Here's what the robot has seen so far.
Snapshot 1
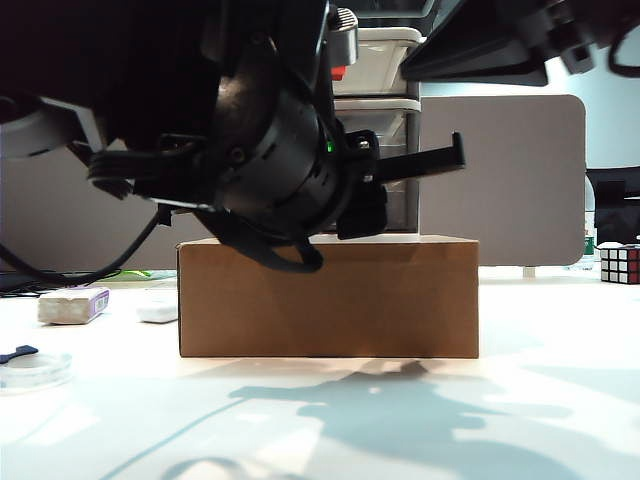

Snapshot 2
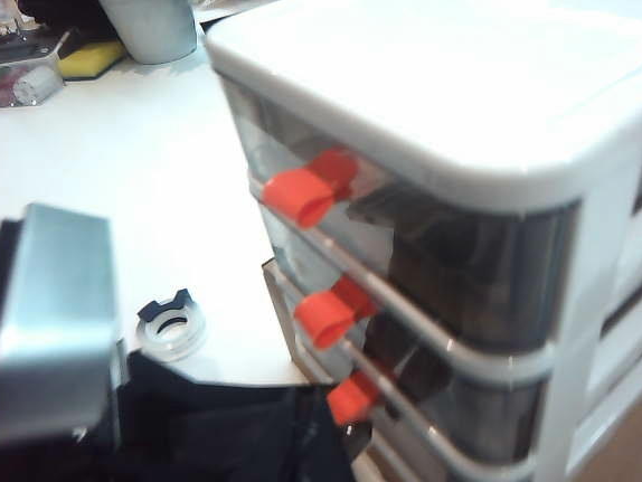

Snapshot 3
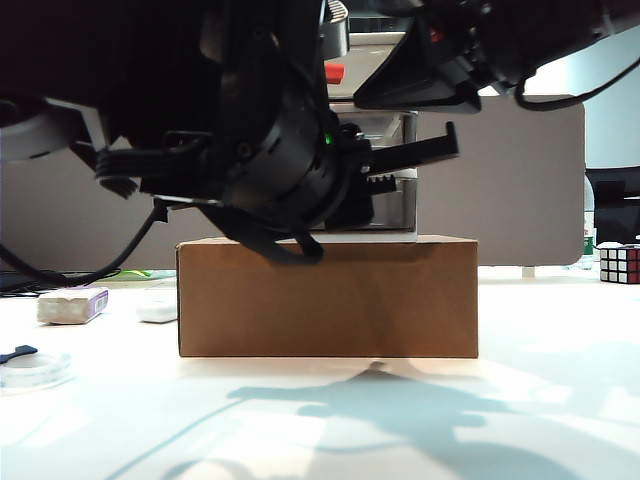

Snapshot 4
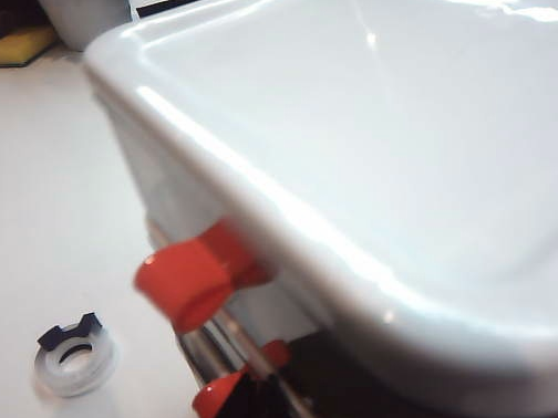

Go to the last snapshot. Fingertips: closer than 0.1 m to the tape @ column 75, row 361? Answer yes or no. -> no
